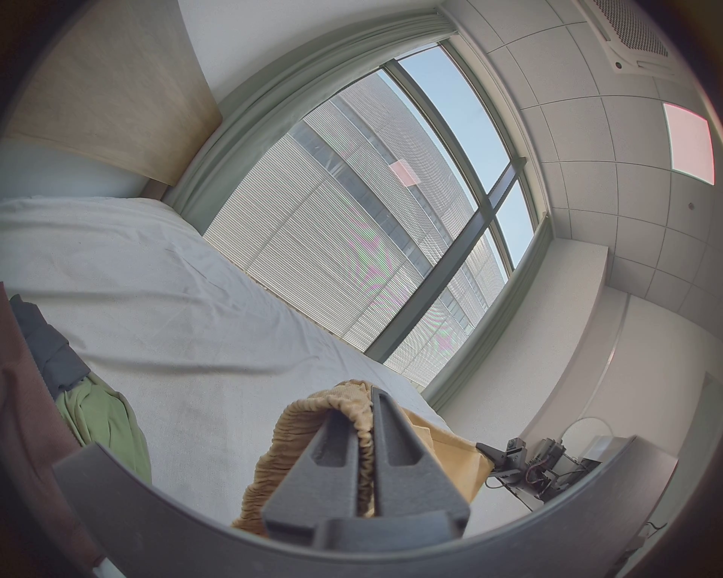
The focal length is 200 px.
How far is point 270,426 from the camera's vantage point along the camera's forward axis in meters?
0.279

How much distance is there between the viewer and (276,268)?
1062 millimetres

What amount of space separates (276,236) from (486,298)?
199.0 centimetres

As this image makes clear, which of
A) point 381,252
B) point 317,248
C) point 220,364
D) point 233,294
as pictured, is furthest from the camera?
point 381,252

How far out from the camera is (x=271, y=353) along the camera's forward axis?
48.9 centimetres

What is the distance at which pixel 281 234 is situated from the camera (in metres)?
1.024

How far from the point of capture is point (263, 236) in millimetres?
985

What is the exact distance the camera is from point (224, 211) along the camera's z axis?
856 mm

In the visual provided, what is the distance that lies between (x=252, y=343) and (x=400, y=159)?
54.13 inches

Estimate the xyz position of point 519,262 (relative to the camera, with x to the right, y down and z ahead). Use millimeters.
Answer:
(1751, -289, 1768)

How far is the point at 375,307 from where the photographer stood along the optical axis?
1407mm

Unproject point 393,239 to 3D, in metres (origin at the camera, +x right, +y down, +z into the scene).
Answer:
(0.231, -0.341, 1.318)

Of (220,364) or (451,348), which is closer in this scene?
(220,364)

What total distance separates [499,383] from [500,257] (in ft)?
4.303

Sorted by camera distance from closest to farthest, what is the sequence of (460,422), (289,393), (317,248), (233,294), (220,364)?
(220,364) → (289,393) → (233,294) → (317,248) → (460,422)

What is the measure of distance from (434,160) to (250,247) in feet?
4.682

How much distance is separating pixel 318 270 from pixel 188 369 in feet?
3.146

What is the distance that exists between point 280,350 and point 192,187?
83.7 centimetres

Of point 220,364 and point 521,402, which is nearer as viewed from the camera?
point 220,364

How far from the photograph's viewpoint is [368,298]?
1359 millimetres

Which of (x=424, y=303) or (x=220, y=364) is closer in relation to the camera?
(x=220, y=364)

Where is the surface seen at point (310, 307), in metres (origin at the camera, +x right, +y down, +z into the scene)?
(-0.317, 0.117, 1.206)

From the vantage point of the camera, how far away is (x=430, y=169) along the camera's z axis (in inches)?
50.60
